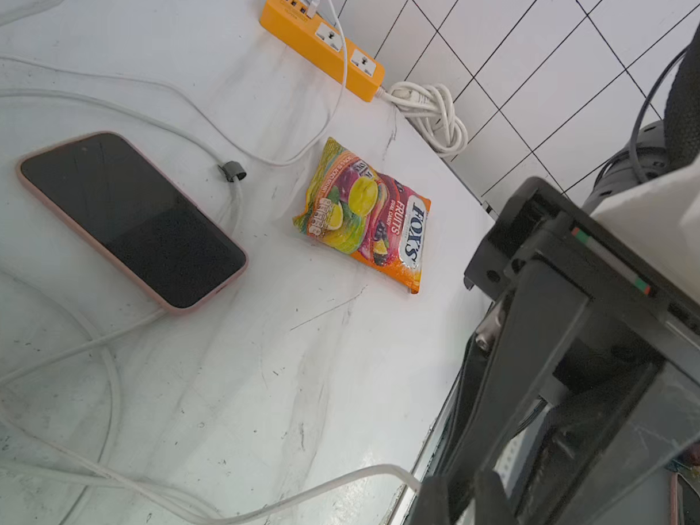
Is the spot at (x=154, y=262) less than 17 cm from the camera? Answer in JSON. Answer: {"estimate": false}
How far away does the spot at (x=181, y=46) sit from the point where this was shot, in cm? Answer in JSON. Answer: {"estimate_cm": 45.5}
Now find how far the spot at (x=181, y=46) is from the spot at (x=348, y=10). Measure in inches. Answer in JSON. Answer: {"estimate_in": 11.0}
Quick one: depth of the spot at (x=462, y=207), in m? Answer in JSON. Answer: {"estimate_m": 0.577}
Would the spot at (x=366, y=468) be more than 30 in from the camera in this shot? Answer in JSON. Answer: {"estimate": false}
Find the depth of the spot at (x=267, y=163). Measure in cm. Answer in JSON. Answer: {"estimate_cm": 44.2}
